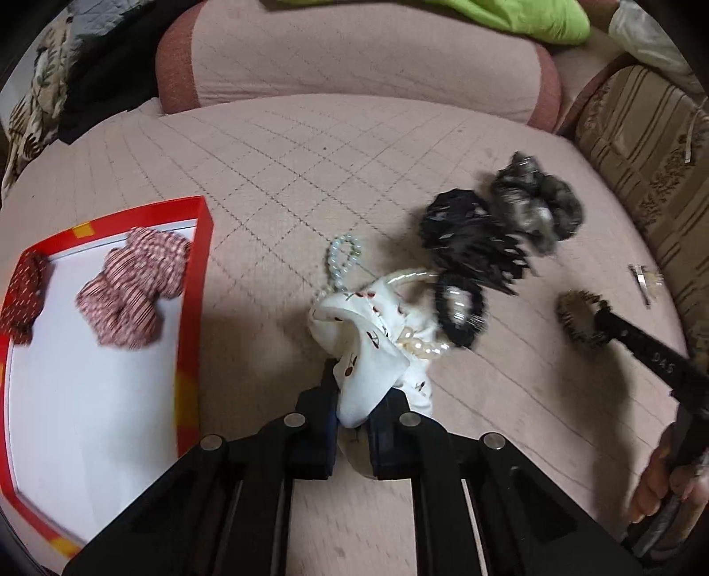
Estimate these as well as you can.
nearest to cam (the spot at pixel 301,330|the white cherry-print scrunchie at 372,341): white cherry-print scrunchie at 372,341
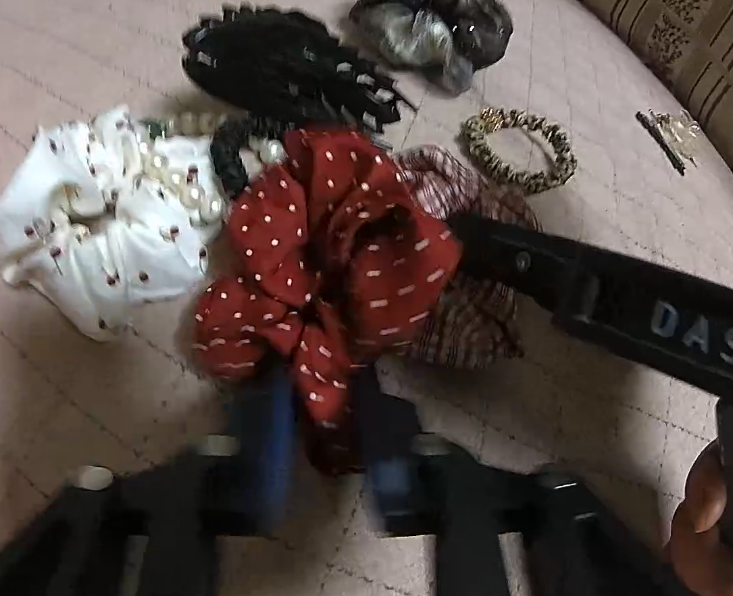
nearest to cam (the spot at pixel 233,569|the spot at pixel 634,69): spot at pixel 233,569
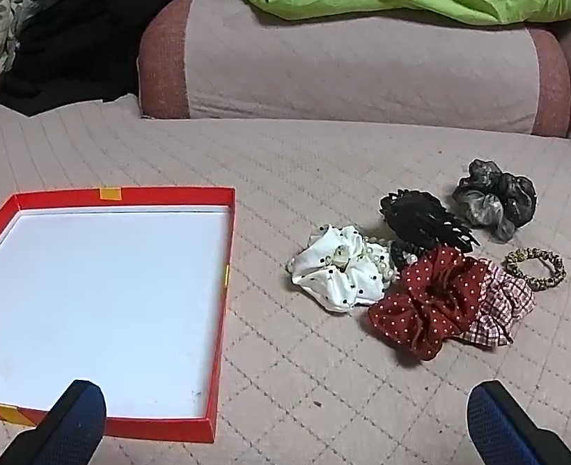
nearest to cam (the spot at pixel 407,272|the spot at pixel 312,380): spot at pixel 312,380
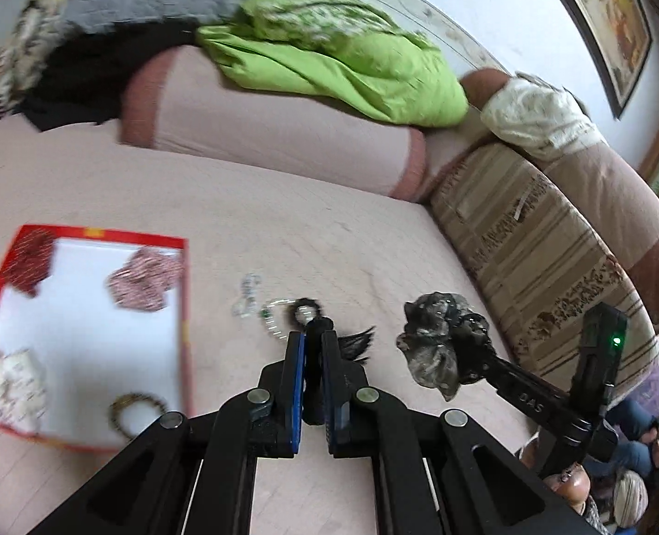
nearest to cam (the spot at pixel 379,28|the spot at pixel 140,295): spot at pixel 140,295
